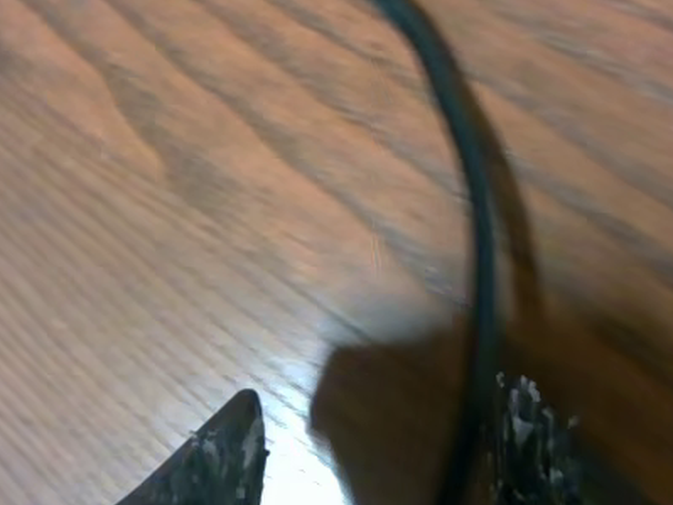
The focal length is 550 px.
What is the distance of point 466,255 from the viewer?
0.332 ft

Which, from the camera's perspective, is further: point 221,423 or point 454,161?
point 454,161

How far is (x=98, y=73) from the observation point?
0.460ft

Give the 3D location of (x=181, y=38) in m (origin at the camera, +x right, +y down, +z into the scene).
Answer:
(-0.037, -0.051, 0.132)

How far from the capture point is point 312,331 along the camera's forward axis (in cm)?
11.1

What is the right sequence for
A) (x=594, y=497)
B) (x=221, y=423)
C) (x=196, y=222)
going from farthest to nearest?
1. (x=196, y=222)
2. (x=221, y=423)
3. (x=594, y=497)

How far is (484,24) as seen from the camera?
0.343ft

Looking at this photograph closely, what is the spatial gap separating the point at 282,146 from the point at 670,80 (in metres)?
0.07

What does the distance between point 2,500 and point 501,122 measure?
0.14m

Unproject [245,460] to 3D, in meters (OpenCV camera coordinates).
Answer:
(-0.015, 0.034, 0.090)

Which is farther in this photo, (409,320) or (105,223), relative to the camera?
(105,223)

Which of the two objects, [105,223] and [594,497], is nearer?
[594,497]

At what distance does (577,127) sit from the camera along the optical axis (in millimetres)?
96

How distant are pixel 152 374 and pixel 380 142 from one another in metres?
0.07

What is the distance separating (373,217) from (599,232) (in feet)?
0.14

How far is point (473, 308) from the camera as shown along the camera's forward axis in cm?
10.0

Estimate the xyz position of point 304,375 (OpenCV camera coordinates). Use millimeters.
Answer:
(-6, 25, 111)

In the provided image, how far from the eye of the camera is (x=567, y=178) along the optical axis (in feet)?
0.32

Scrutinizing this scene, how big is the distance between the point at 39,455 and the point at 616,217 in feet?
0.45

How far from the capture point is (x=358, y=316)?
108 millimetres

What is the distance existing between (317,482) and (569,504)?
55 mm

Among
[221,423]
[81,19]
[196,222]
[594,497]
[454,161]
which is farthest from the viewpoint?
[81,19]

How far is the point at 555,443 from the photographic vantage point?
7.2 cm
